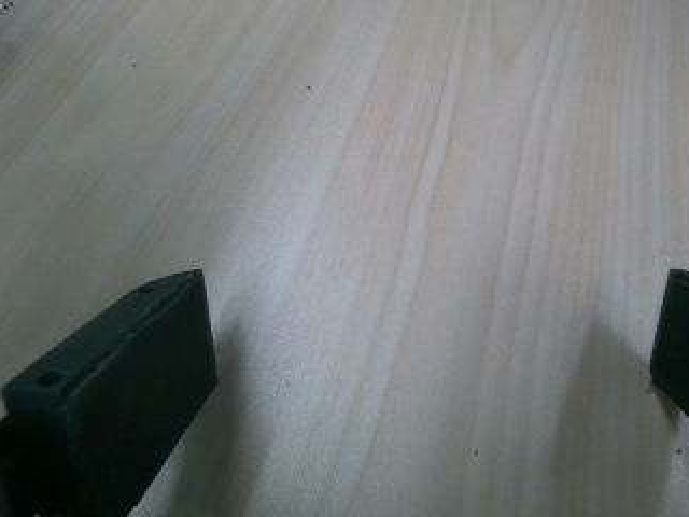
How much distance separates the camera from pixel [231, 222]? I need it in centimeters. approx. 11.7cm
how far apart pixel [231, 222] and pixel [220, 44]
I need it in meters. approx. 0.066m
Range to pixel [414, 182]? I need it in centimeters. approx. 11.9cm
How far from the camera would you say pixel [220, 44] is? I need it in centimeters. approx. 14.8cm
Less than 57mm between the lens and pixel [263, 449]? no
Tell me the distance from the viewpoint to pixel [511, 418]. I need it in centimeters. approx. 9.1cm
